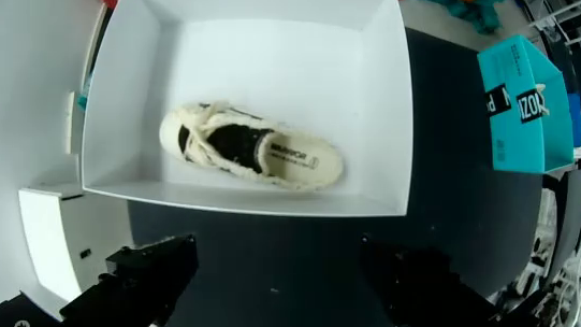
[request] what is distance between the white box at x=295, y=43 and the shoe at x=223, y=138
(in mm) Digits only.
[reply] 200
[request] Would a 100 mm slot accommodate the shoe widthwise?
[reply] Yep
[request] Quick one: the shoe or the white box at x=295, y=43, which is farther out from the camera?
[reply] white box
